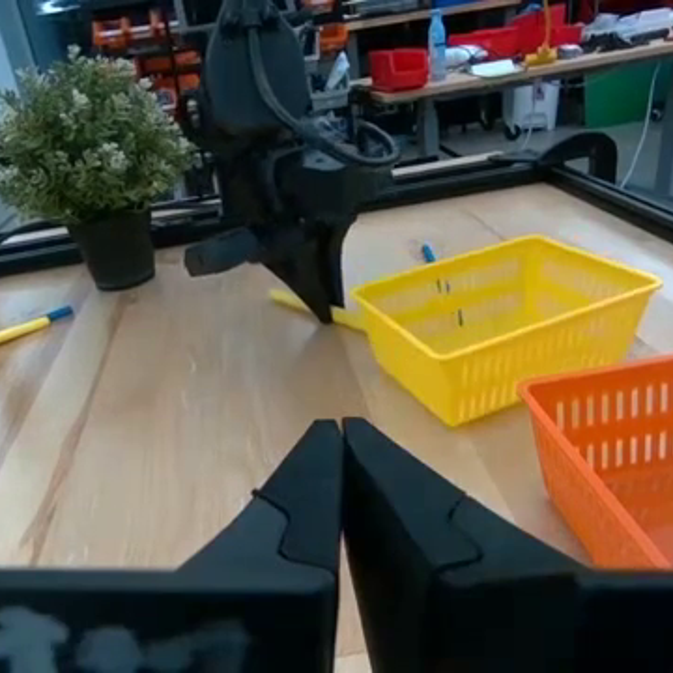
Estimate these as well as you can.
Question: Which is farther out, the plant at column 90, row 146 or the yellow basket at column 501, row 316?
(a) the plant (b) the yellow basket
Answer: a

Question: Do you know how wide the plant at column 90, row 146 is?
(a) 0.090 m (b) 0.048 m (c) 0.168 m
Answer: c

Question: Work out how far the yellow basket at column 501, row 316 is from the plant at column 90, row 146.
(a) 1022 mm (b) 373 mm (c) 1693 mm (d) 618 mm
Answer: b

